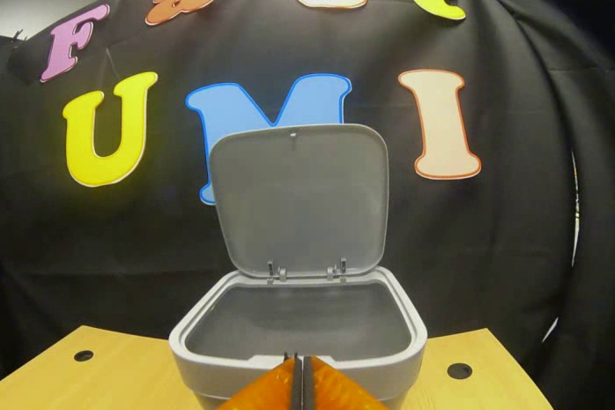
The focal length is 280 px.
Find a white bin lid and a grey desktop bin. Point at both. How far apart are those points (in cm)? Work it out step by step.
White bin lid: pixel (299, 176), depth ≈ 29.5 cm
Grey desktop bin: pixel (311, 300), depth ≈ 35.0 cm
Offset across the image ≈ 16.4 cm
Depth offset = 35.0 − 29.5 = 5.5 cm
Total distance = √(offset across the image² + depth offset²) = √(16.4² + 5.5²) = 17.3 cm
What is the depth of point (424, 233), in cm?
59.2
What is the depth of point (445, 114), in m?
0.514
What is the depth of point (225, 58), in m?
0.467
